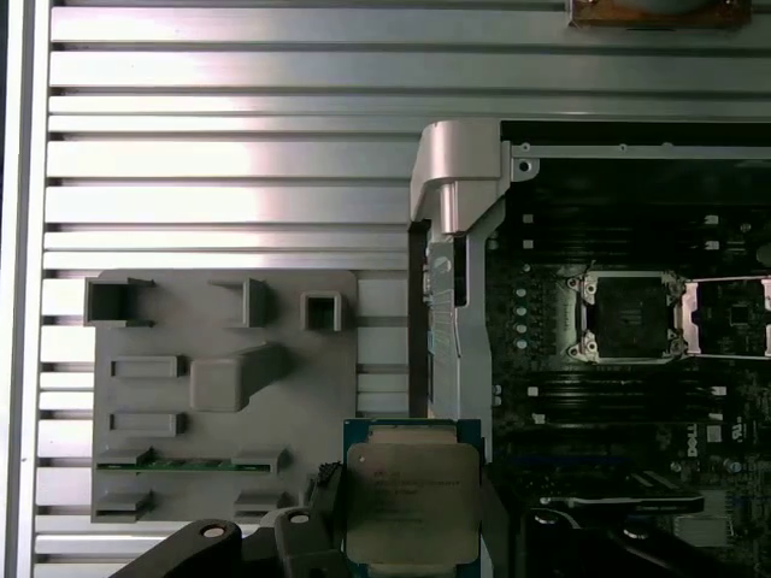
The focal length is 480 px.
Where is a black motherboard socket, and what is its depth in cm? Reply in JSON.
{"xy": [627, 314], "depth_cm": 38.4}
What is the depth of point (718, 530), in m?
0.377
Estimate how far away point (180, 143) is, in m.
0.411
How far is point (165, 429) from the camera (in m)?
0.382
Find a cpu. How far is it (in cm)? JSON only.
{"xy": [411, 500], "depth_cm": 15.1}
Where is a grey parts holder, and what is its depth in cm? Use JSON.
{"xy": [223, 399], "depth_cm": 25.7}
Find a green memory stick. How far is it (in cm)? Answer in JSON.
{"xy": [194, 465], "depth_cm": 38.1}
